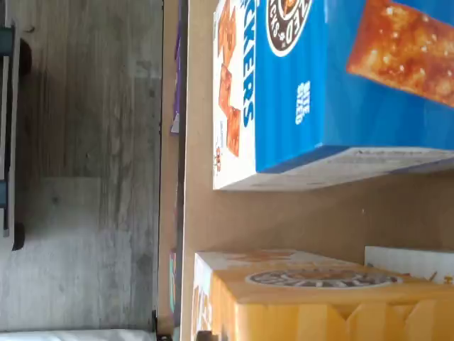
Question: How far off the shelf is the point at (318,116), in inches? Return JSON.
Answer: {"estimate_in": 8.1}

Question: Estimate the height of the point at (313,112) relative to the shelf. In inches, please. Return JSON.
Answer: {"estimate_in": 7.9}

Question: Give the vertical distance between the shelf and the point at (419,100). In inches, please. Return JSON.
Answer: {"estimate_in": 8.5}

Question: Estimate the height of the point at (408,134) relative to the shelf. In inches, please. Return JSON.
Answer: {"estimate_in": 8.5}

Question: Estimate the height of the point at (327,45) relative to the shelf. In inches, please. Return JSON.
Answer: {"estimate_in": 8.3}

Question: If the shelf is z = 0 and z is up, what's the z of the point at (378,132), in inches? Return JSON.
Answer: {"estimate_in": 8.4}

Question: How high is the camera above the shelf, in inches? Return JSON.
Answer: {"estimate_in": 12.7}

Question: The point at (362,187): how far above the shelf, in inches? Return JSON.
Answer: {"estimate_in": 0.0}

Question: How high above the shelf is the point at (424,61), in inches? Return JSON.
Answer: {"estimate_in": 8.5}

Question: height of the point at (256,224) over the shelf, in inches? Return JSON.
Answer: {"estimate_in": 0.0}

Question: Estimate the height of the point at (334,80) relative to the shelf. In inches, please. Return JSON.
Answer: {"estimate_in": 8.3}

